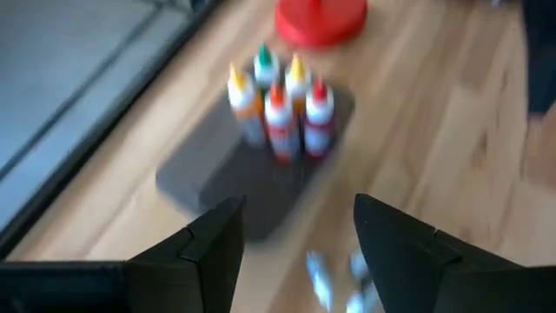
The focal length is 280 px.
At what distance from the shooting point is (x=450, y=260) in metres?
0.060

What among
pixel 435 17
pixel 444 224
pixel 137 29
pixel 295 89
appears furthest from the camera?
pixel 137 29

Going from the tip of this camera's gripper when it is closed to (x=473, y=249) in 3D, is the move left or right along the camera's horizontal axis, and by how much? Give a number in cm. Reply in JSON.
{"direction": "right", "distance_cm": 3.5}

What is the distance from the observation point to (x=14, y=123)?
1670 millimetres

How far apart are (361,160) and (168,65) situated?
0.340 meters

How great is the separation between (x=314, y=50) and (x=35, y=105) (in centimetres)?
202.8

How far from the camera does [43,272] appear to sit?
35 millimetres

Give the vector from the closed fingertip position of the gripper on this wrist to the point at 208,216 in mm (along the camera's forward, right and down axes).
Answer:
(-26, -31, -2)

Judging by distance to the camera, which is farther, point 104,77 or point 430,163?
point 104,77

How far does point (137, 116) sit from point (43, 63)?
2085 mm

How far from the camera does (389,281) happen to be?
81 millimetres

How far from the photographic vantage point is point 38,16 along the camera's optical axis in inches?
83.13

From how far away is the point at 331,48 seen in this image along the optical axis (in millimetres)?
430

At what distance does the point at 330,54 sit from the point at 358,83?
0.068m

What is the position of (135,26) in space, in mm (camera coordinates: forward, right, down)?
(1932, -1004, -917)

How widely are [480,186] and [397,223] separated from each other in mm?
307

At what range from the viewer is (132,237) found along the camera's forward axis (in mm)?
343

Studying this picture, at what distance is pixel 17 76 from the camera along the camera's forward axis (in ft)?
6.049

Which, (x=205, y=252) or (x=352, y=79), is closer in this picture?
(x=205, y=252)

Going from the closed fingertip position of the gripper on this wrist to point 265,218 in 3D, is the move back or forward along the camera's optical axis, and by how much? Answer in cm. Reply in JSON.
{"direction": "forward", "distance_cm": 21.0}

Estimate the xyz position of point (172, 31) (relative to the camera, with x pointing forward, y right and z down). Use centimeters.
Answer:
(185.1, -71.2, -84.2)

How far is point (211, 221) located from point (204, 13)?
496 millimetres

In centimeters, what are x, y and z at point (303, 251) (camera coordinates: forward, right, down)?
(31.1, 2.6, 10.2)

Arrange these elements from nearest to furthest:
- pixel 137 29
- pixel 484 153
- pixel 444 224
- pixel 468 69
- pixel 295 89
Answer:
1. pixel 295 89
2. pixel 444 224
3. pixel 484 153
4. pixel 468 69
5. pixel 137 29

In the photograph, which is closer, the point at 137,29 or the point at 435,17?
the point at 435,17

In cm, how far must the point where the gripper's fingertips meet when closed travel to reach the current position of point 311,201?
22.8

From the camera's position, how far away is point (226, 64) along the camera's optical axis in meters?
0.444
